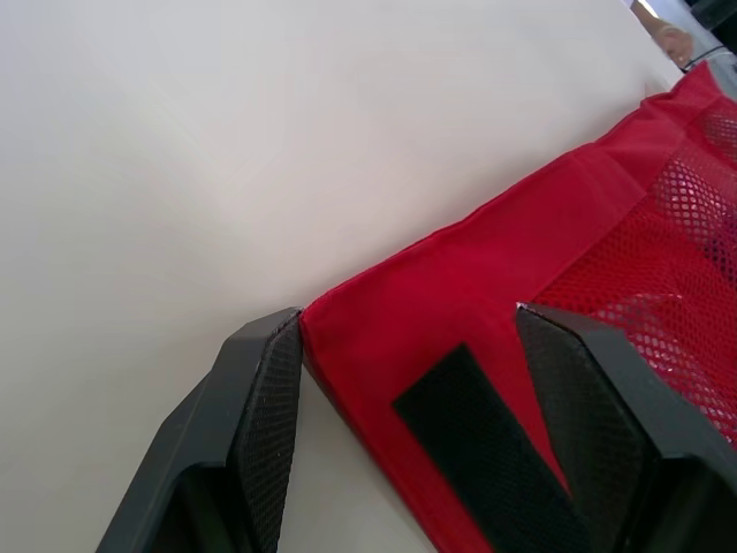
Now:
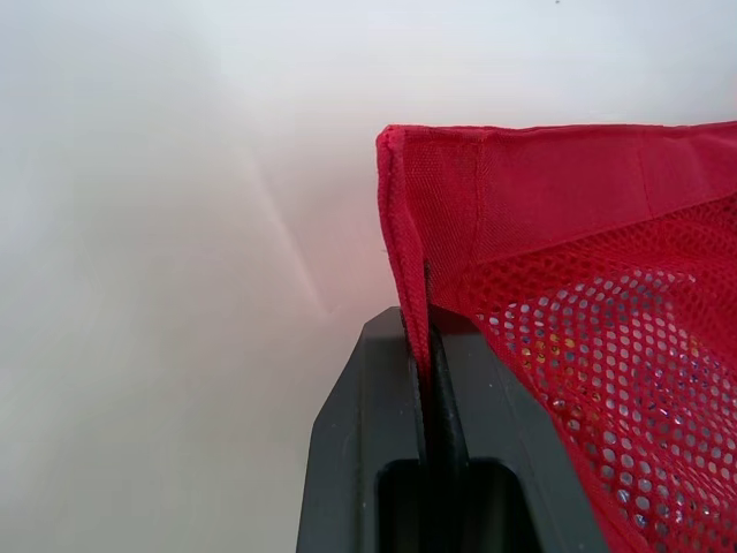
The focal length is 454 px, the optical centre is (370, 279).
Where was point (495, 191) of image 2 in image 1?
moved
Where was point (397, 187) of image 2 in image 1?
moved
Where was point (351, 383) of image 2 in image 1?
on the gripper
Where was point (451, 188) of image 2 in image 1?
moved
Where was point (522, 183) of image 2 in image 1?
moved
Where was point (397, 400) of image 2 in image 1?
on the gripper
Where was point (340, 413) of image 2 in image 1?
on the gripper
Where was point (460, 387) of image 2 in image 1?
on the gripper
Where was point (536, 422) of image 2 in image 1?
on the gripper
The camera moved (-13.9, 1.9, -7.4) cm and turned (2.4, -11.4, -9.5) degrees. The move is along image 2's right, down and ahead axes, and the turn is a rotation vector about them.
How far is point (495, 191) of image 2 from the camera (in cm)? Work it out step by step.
Same point in image 1: it moved, so can't triangulate
Depth ≈ 10.8 cm
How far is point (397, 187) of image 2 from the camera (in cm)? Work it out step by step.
Same point in image 1: it moved, so can't triangulate
Depth ≈ 7.7 cm
